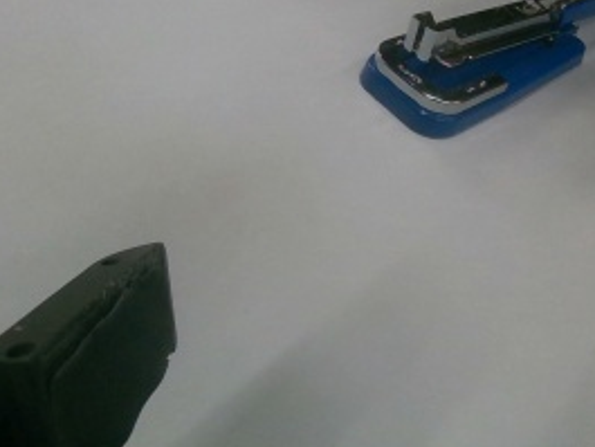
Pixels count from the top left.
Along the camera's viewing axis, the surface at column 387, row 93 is 22.3 centimeters out.
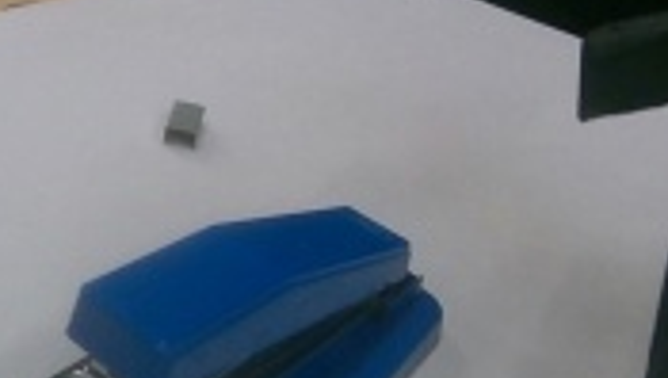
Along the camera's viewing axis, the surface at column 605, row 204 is 37.0 centimeters out.
